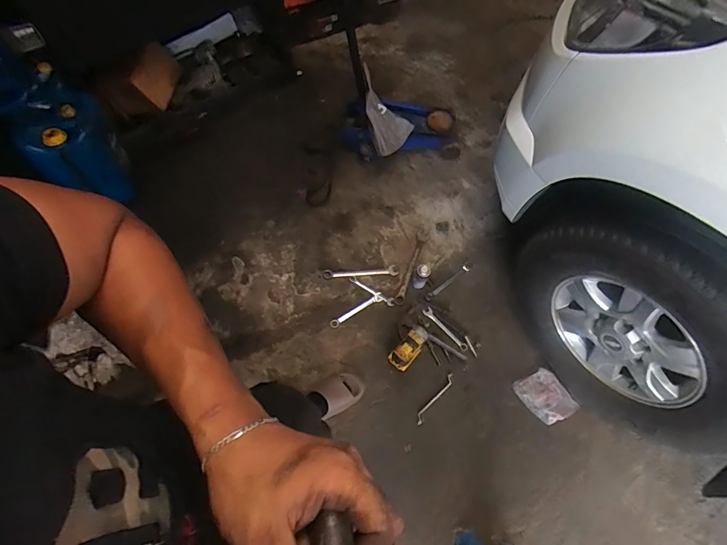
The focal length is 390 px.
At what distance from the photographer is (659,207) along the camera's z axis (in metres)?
0.849

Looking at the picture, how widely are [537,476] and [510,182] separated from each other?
946 millimetres

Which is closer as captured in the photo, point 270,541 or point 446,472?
point 270,541

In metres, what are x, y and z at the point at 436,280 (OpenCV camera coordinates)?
(0.291, 0.032, 1.566)

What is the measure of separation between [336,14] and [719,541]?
2.688 metres

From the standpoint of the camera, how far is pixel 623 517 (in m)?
1.247

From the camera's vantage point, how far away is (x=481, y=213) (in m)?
1.763

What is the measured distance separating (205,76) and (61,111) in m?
0.661

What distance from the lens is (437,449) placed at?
4.301ft

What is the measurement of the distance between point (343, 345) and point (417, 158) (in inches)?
36.50

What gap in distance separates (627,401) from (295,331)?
112.1cm

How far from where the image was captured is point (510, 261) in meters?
1.579

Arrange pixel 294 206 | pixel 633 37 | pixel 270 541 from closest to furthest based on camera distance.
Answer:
pixel 270 541
pixel 633 37
pixel 294 206

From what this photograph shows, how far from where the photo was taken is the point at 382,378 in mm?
1408

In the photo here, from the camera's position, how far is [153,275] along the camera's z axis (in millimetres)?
309

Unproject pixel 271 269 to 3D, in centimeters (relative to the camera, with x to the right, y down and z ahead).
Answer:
(-37.2, -1.4, 158.2)

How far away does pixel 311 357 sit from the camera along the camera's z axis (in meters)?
1.430

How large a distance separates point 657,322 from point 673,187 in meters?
0.363

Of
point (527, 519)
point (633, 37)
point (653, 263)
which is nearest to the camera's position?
point (633, 37)

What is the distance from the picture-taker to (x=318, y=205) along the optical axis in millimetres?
1687

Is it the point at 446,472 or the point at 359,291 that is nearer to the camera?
the point at 446,472

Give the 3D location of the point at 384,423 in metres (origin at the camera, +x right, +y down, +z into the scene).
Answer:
(0.071, 0.518, 1.354)

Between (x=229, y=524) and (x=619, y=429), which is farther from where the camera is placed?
(x=619, y=429)
